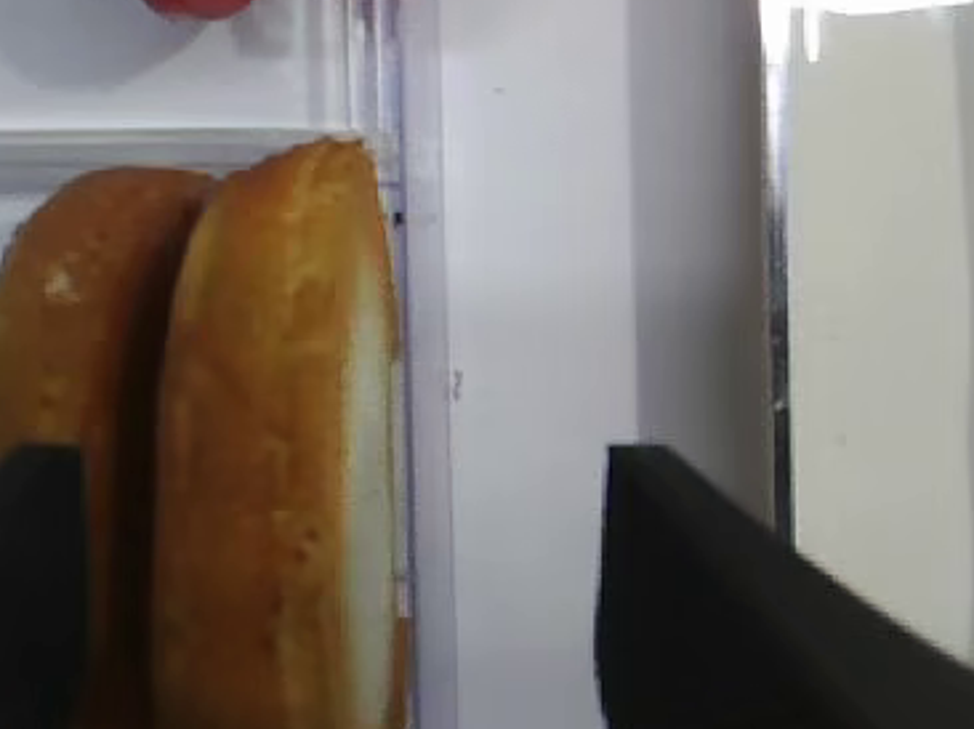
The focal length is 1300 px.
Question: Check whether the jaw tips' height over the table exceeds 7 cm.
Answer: yes

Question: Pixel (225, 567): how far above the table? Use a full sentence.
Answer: Relative to the table, the height of pixel (225, 567) is 11.0 cm.

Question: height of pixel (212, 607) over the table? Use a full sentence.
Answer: Relative to the table, the height of pixel (212, 607) is 11.0 cm.

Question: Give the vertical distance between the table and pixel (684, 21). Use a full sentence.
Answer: Measured up from the table, pixel (684, 21) is at 0.0 cm.

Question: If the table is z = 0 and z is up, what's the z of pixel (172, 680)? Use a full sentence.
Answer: Measured up from the table, pixel (172, 680) is at 11.0 cm.

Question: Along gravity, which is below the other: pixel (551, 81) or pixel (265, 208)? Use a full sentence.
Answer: Of pixel (551, 81) and pixel (265, 208), pixel (551, 81) is lower.

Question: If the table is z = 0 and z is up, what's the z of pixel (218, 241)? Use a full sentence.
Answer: Pixel (218, 241) is 9.1 cm above the table.

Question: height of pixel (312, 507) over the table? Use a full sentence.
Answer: Pixel (312, 507) is 10.6 cm above the table.

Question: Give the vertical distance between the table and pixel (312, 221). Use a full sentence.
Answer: Measured up from the table, pixel (312, 221) is at 8.8 cm.

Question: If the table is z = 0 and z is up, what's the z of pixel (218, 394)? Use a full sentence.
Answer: Measured up from the table, pixel (218, 394) is at 10.4 cm.

